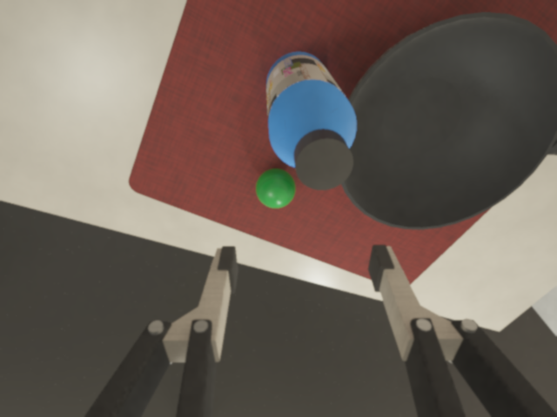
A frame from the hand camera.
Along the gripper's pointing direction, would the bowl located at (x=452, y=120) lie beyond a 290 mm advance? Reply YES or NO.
NO
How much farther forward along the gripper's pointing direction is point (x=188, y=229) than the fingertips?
Close to 193 mm.
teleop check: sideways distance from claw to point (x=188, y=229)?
Looks like 115 mm left.
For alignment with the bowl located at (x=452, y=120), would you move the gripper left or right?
Right, I think.
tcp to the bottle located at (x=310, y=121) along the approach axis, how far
Roughly 66 mm ahead of the tips.
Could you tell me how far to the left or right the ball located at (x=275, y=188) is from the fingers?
Roughly 14 mm left.
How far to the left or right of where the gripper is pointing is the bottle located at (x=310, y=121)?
6 mm right, approximately.
